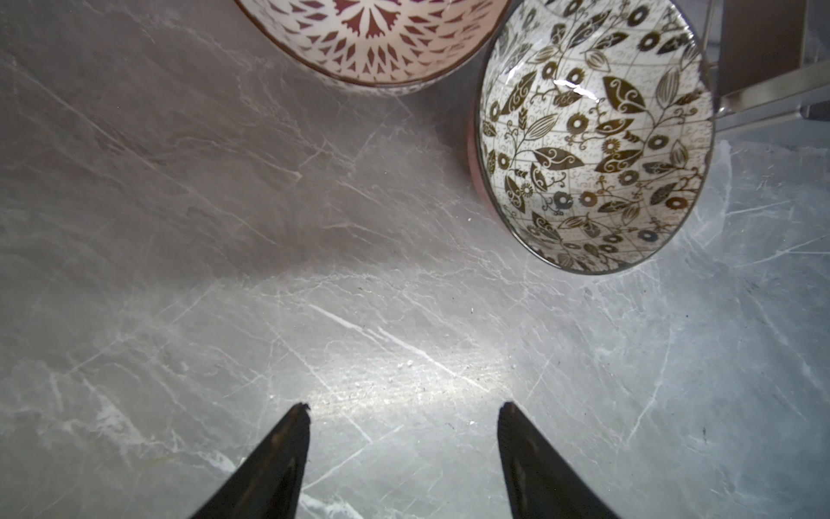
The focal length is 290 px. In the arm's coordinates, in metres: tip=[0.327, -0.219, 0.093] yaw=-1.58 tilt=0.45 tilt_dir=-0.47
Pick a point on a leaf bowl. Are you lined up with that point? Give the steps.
Leaf bowl: pixel (592, 136)
Going straight down, the gripper lands at: (378, 337)
Error right in the picture ≈ 0.123 m
Error up in the picture ≈ 0.110 m
Picture right, in the arm's axes = (cos(yaw), sin(yaw)) = (cos(-1.58), sin(-1.58)) = (-0.009, -1.000)
Picture up, in the arm's axes = (-sin(yaw), cos(yaw)) = (1.000, -0.009)
Move = error right × picture right + error up × picture up = 0.123 × (-0.009, -1.000) + 0.110 × (1.000, -0.009) = (0.109, -0.124) m
New position = tip + move = (0.327, -0.219) + (0.109, -0.124) = (0.436, -0.343) m
Distance to move = √(0.109² + (-0.124)²) = 0.165 m
Lined up (within 0.02 m)? 0.165 ≥ 0.02, so no
